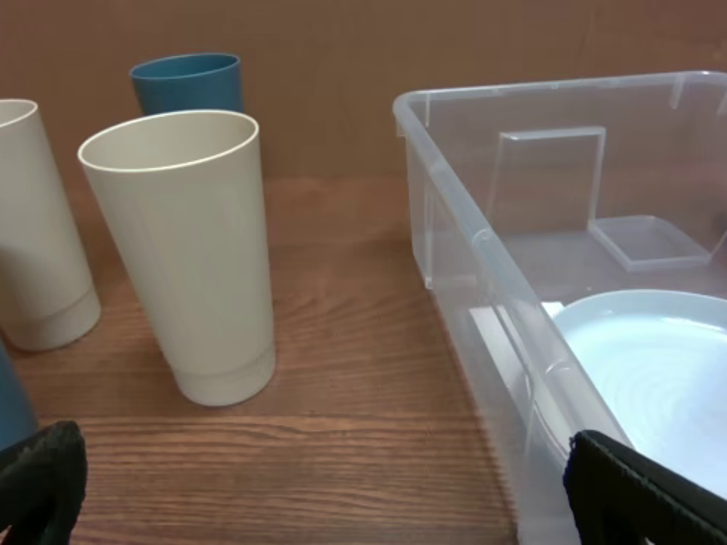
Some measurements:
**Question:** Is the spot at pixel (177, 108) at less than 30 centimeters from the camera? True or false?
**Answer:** False

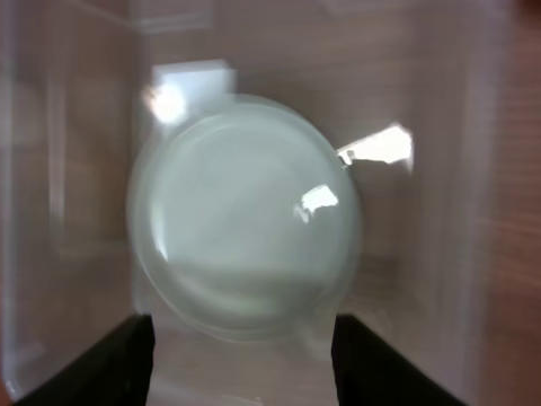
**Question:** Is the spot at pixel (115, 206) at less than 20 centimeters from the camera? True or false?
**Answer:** False

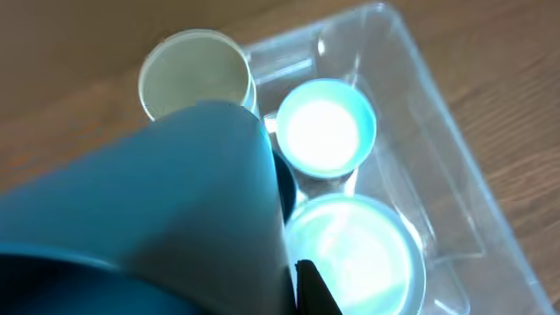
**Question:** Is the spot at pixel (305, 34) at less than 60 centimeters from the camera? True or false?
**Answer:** True

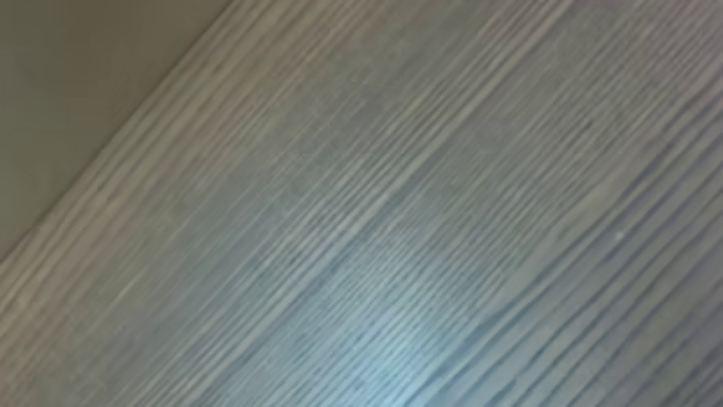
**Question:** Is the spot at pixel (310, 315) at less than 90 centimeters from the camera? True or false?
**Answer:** True

